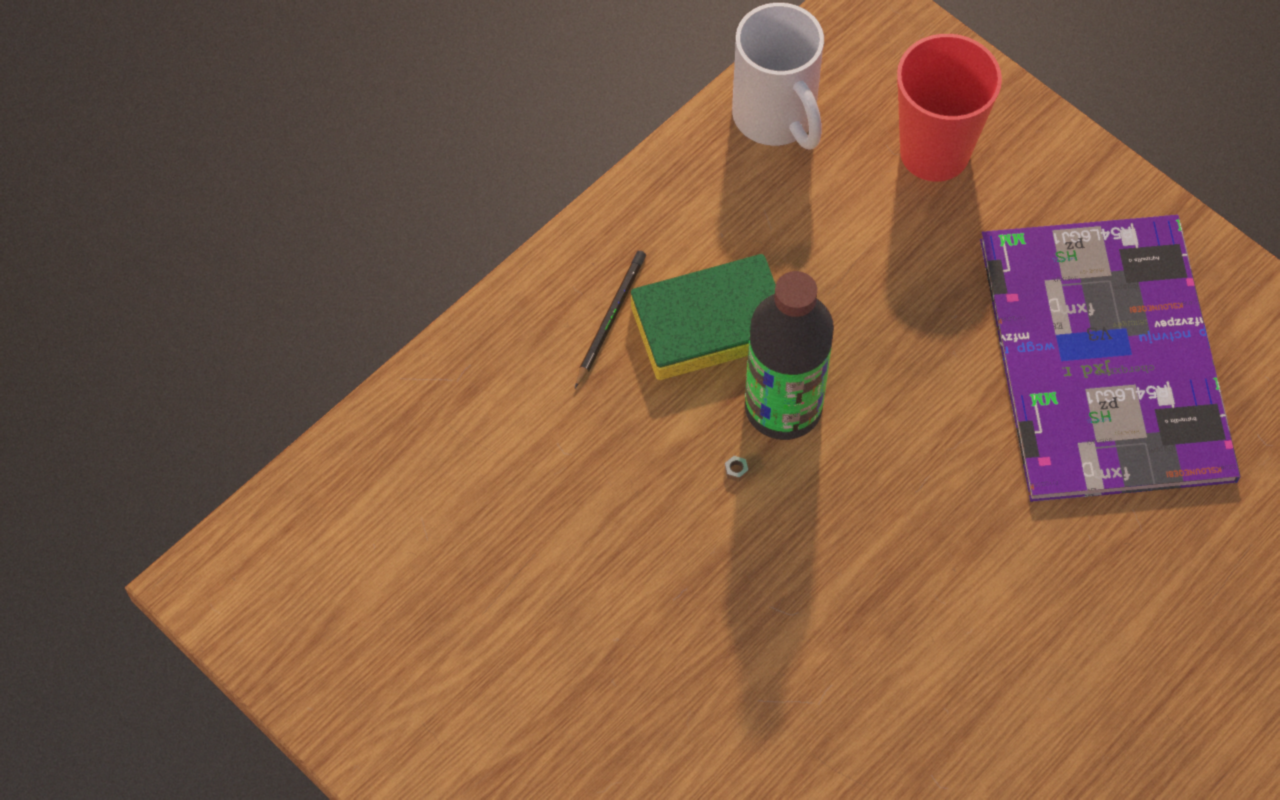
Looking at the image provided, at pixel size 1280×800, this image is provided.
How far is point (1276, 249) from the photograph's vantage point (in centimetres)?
263.4

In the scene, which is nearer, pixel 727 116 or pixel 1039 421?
pixel 1039 421

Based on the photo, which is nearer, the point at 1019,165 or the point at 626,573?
the point at 626,573

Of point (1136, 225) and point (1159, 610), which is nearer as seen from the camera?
point (1159, 610)

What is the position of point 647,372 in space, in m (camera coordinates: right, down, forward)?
(0.006, -0.021, 1.850)

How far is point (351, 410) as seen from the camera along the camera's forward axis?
6.022 feet

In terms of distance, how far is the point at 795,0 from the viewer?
9.163 ft

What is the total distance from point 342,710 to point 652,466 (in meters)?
0.30

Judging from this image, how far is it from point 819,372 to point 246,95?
3.936 feet

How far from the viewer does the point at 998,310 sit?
186.0 cm

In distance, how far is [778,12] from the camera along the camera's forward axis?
6.217 ft

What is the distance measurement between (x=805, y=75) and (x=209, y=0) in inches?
45.15

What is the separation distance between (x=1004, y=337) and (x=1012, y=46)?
993 mm

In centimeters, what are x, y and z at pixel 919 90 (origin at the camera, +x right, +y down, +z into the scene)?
(22.5, -25.0, 191.0)

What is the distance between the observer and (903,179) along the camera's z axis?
76.01 inches

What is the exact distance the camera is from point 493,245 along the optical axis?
2640mm

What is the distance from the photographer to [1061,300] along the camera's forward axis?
1.86 metres

